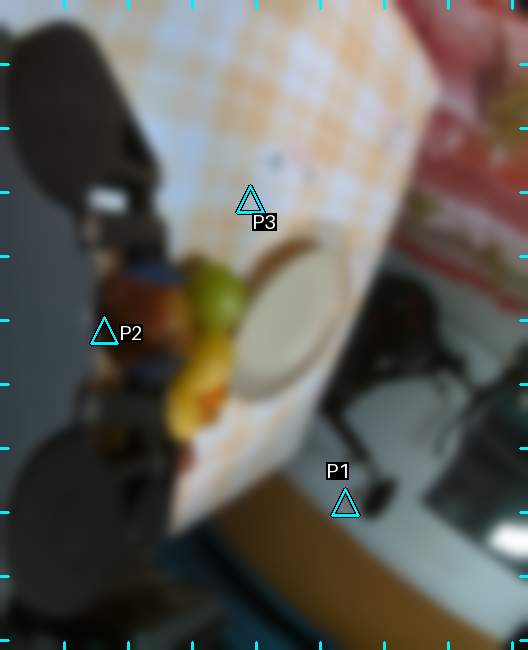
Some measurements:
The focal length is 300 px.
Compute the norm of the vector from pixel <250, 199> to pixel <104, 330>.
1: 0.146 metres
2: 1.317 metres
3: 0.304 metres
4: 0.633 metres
1
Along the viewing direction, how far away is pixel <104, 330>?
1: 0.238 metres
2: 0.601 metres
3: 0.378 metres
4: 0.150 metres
4
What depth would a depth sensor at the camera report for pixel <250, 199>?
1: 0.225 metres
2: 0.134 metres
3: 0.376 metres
1
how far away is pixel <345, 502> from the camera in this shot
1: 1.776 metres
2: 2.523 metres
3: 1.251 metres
3
